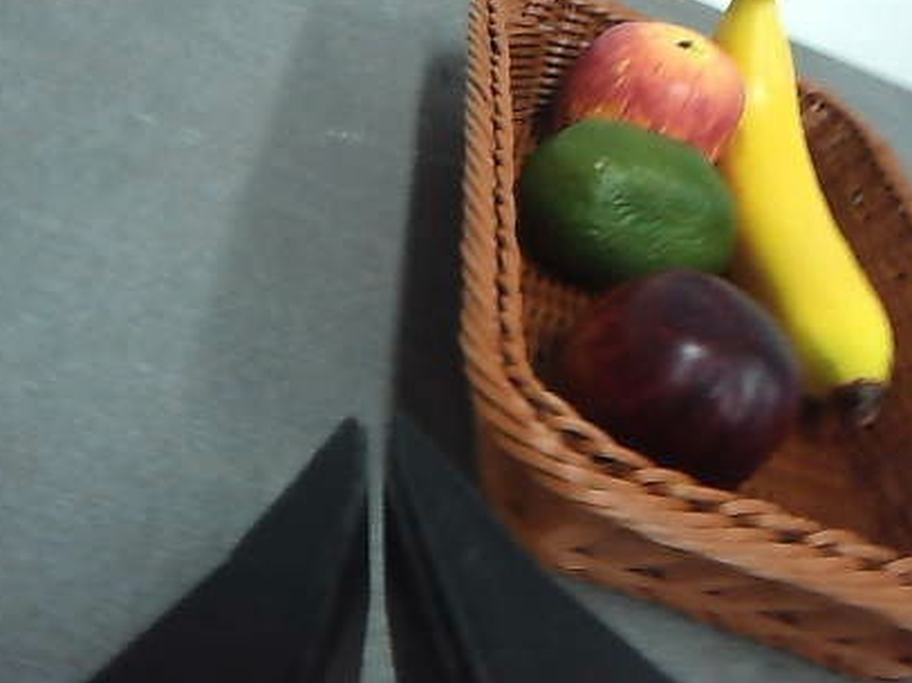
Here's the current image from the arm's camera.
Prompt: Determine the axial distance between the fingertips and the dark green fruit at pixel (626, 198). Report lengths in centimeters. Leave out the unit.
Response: 20.6

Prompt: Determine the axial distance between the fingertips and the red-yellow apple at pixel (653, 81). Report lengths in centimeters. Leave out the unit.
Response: 26.7

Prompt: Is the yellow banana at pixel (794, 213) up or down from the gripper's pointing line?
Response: down

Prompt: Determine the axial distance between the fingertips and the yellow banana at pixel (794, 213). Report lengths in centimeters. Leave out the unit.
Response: 24.8

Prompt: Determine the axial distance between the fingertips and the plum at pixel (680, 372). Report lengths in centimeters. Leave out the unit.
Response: 12.7

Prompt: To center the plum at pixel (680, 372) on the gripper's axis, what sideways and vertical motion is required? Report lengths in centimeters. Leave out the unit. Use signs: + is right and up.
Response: +7.7, -6.3

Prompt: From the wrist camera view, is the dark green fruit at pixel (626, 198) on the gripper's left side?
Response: no

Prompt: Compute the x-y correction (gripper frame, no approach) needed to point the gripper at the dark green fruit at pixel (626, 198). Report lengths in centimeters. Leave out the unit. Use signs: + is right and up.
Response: +8.0, -4.4

